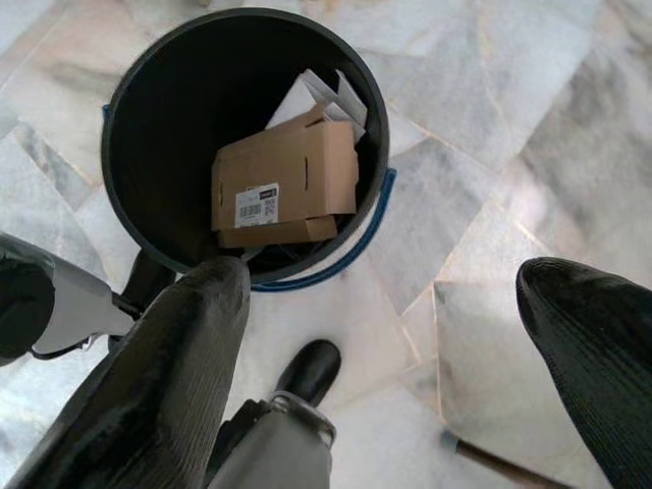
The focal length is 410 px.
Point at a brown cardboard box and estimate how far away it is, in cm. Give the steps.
Position in the image: (283, 178)
Endpoints: (279, 126), (288, 242)
Apparent size = √((288 - 279)² + (242 - 126)²) = 116 px
True size ≈ 14.4 cm
Depth = focal length × true size / apparent size = 410 × 14.4 / 116 = 50.9 cm
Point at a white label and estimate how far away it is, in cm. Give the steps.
Position in the image: (257, 204)
Endpoints: (257, 187), (257, 224)
Apparent size = 224 - 187 = 37 px
True size ≈ 4.8 cm
Depth = focal length × true size / apparent size = 410 × 4.8 / 37 = 53.2 cm
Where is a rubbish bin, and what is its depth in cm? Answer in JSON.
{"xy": [207, 87], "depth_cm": 48.9}
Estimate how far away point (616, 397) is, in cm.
6.6
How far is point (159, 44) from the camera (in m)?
0.404
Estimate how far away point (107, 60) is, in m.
0.732
